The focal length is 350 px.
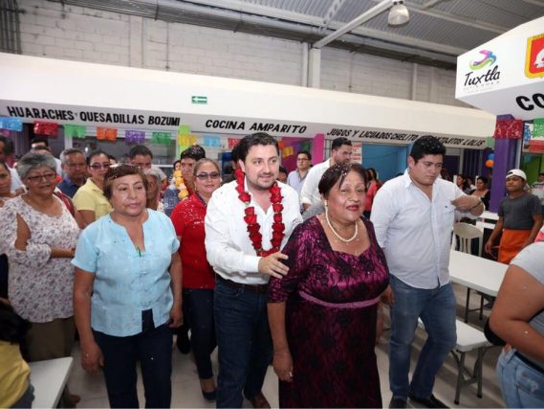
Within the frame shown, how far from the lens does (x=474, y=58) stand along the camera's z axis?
15.4 ft

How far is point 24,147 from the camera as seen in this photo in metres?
5.84

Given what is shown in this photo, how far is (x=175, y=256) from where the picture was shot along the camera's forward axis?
197cm

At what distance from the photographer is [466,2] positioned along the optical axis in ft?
24.6

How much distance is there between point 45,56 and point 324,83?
6271 mm

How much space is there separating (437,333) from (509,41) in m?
3.88

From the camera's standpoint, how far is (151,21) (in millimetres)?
7397

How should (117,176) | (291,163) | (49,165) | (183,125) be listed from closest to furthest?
(117,176)
(49,165)
(183,125)
(291,163)

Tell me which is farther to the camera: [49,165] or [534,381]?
[49,165]

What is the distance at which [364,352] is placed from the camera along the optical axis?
1492mm

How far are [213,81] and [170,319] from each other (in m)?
5.14

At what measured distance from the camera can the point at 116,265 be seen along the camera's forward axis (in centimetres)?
160

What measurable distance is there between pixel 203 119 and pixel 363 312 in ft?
16.9

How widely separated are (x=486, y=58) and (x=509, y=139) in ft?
3.92

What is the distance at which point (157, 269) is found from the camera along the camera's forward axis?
5.54ft

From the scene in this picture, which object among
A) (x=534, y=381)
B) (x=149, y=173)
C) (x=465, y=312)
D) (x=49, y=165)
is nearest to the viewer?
(x=534, y=381)

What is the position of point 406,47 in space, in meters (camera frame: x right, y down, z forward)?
(3.65, -4.24, 9.38)

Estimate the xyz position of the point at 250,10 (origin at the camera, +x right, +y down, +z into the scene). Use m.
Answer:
(-0.45, -4.02, 7.23)

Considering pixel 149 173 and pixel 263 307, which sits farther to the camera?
pixel 149 173

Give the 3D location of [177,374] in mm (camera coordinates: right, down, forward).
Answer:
(-735, 1316, 2718)

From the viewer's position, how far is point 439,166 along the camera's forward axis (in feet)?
6.95

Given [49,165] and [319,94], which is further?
[319,94]

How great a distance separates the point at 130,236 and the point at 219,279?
19.9 inches
